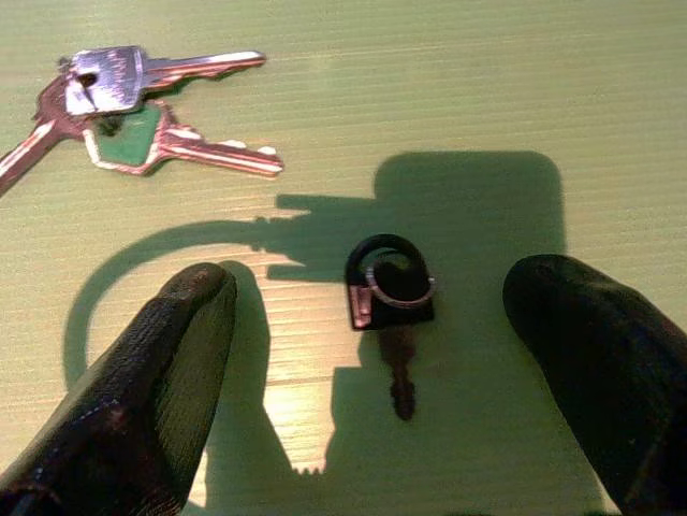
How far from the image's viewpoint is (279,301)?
0.107 m

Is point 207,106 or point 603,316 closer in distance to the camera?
point 603,316

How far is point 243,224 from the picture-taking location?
11.1 cm

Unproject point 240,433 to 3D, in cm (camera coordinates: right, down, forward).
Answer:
(-2.4, 4.1, 9.9)

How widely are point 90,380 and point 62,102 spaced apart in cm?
8.4

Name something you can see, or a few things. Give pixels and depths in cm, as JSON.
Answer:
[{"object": "single black-headed key", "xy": [389, 295], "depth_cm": 10.1}]

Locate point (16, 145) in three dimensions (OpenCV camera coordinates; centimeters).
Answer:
(-8.6, -2.8, 11.2)

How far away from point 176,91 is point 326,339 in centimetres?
7.7

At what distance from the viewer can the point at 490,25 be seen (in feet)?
0.391

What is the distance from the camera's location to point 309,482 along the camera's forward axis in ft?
0.318

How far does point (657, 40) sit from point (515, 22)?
40mm

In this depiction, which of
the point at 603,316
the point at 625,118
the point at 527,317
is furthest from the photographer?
the point at 625,118

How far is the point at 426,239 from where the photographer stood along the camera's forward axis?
11.0 centimetres

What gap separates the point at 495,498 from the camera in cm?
9.3

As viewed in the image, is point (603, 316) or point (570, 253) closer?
point (603, 316)

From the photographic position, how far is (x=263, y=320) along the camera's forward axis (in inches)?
4.16

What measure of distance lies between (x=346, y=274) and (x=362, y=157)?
32mm

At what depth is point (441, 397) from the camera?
0.100 metres
